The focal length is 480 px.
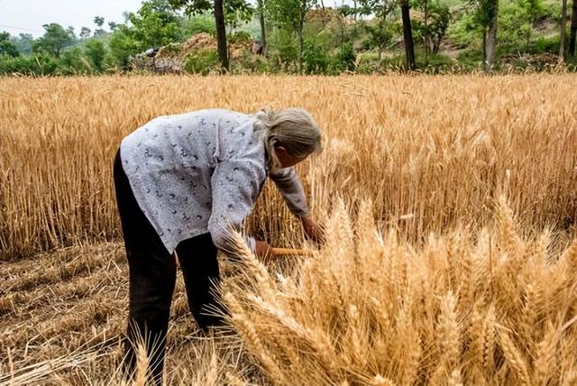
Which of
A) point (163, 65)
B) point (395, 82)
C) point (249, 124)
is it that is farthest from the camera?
point (163, 65)

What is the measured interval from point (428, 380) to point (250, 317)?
1.55 ft

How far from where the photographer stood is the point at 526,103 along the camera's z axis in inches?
160

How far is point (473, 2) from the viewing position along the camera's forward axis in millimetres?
16812

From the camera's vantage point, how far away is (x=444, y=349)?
78 centimetres

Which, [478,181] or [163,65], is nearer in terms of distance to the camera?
[478,181]

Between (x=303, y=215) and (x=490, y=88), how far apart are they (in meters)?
4.85

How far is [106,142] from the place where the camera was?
288cm

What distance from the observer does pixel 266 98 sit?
4.61 metres

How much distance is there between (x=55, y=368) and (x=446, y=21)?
25469 mm

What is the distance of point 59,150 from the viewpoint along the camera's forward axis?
2762mm

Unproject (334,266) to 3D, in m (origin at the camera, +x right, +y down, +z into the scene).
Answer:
(0.10, 0.15, 1.01)

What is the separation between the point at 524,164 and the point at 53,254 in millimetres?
2452

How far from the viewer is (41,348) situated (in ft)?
5.88

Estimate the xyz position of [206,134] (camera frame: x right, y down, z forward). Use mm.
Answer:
(-266, -189, 1573)

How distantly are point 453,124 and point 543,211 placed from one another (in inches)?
30.2

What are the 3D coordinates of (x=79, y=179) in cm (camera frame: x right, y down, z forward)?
(-119, -7, 274)

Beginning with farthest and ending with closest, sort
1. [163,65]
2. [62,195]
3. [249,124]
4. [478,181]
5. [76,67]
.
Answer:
[76,67] > [163,65] > [62,195] > [478,181] > [249,124]

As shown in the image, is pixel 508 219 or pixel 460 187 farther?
pixel 460 187

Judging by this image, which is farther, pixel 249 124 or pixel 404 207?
pixel 404 207

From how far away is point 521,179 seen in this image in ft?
7.51

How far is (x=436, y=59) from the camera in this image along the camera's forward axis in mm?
21578

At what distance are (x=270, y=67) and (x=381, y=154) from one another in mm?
16625
